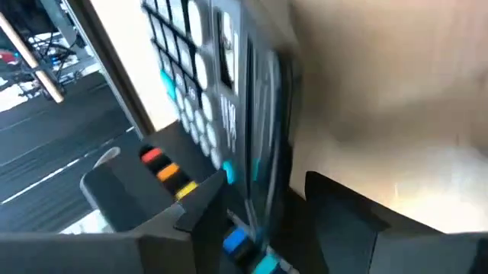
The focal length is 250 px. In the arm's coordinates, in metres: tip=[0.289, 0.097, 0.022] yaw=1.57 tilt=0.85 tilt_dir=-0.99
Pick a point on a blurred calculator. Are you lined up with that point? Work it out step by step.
Blurred calculator: pixel (244, 130)
Where the gripper would land if it went straight down: (268, 182)
Offset right in the picture ≈ -0.014 m
Offset up in the picture ≈ 0.023 m
Picture right, in the arm's axes = (cos(yaw), sin(yaw)) = (cos(1.57), sin(1.57)) = (0.001, 1.000)
Picture up, in the arm's axes = (-sin(yaw), cos(yaw)) = (-1.000, 0.001)
Move = offset right × picture right + offset up × picture up = -0.014 × (0.001, 1.000) + 0.023 × (-1.000, 0.001) = (-0.023, -0.014) m
New position = tip + move = (0.289, 0.097) + (-0.023, -0.014) = (0.266, 0.083) m
Distance to move = √((-0.023)² + (-0.014)²) = 0.027 m
Lined up (within 0.02 m)? 0.027 ≥ 0.02, so no
